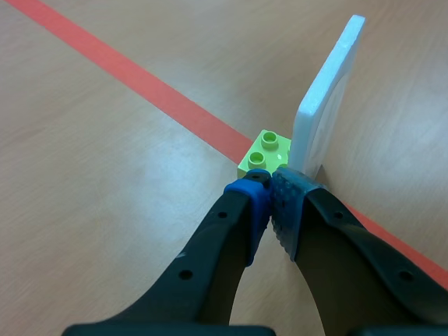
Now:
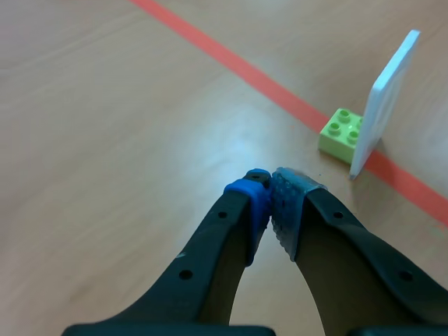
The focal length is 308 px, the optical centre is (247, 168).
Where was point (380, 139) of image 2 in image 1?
[321, 167]
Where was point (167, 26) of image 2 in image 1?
[34, 22]
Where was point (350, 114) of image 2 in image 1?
[278, 139]
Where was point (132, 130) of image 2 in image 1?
out of view
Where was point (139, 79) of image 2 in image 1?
out of view
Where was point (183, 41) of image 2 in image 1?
[56, 43]
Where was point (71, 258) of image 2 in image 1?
out of view
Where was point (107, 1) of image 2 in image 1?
out of view
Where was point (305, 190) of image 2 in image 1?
on the gripper
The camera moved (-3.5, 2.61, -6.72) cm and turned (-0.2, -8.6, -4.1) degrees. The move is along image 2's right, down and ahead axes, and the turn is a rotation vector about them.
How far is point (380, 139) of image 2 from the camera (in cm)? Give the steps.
In image 1: (321, 167)
Lens distortion: small
Without the rotation = (321, 167) rotated by (0.2, 8.6, 4.1) degrees = (372, 173)
Shift in y = 173 − 139 = 34 px
Pixels from centre = 173 − 168 = 5 px
Depth = (focal length × move down − pixels from centre × move ahead) / shift = (308 × 2.61 − 5 × (-6.72)) / 34 = (803.88 − (-33.6)) / 34 = 837.48 / 34 = 24.6 cm
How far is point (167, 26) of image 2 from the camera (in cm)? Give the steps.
In image 1: (34, 22)
Lens distortion: small
Without the rotation = (34, 22) rotated by (0.2, 8.6, 4.1) degrees = (106, 21)
Shift in x = 106 − 167 = -61 px
Pixels from centre = 106 − 247 = -141 px
Depth = (focal length × move right − pixels from centre × move ahead) / shift = (308 × (-3.5) − (-141) × (-6.72)) / (-61) = (-1078 − 947.52) / (-61) = -2025.52 / (-61) = 33.2 cm
